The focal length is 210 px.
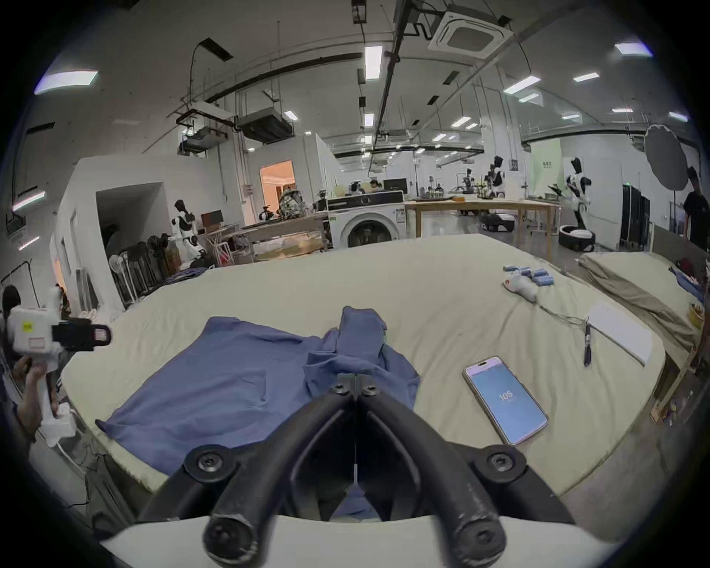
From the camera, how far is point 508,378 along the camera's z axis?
24.4 cm

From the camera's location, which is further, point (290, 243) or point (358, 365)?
point (290, 243)

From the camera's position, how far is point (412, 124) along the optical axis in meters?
7.04

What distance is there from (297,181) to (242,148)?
218.1 centimetres

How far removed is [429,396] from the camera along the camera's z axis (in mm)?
266

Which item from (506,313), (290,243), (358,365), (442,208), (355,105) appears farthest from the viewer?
(355,105)

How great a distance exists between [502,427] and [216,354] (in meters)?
0.55

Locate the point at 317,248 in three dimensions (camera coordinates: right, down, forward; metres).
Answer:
(-0.351, -0.331, 1.905)

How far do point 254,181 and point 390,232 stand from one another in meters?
6.19

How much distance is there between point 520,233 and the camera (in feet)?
7.01

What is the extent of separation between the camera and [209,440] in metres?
0.20

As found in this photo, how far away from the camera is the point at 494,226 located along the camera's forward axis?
349.3 centimetres

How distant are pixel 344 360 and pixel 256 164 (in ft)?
23.97

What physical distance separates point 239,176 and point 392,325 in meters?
6.79

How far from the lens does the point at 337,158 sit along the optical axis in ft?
25.36

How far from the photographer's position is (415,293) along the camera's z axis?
547 millimetres

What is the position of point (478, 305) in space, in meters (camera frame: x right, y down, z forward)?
(0.294, 0.050, 0.445)

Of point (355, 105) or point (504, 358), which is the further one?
point (355, 105)

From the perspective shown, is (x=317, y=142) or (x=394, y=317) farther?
(x=317, y=142)

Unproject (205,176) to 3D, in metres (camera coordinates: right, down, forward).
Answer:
(-4.321, -3.117, 4.547)

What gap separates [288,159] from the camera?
5564mm

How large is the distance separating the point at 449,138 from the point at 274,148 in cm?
646.3

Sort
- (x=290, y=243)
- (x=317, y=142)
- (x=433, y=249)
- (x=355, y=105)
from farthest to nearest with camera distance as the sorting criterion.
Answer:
(x=355, y=105), (x=317, y=142), (x=290, y=243), (x=433, y=249)
